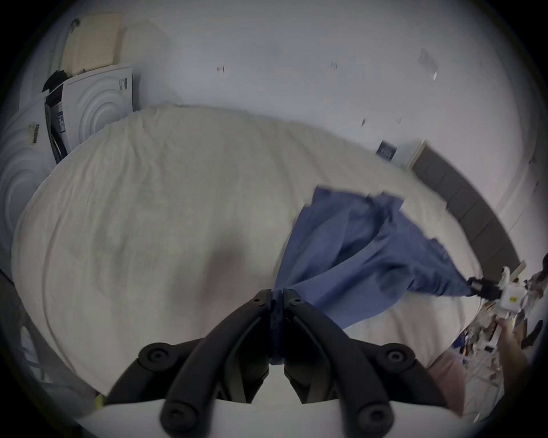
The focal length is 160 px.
Operator: how far the surface at (383, 116) from the surface at (323, 151)
(Unit: centimeters)
Robot: 77.7
Operator: Measure the surface at (246, 200) to the surface at (386, 339), straight line. (Unit: centimeters)
Robot: 34.6
Operator: Quick sanity check: the surface at (383, 116) more than 200 cm out from the camera?
Robot: No.
Operator: Depth reading at the surface at (218, 118) (centimeters)?
Robot: 59.6
Operator: Q: distance between the surface at (354, 336) and the surface at (218, 118) (centimeters)?
Robot: 82.0
Operator: Going by depth from the camera, is the surface at (246, 200) the nearer one relative to the surface at (323, 151)?
Robot: Yes.
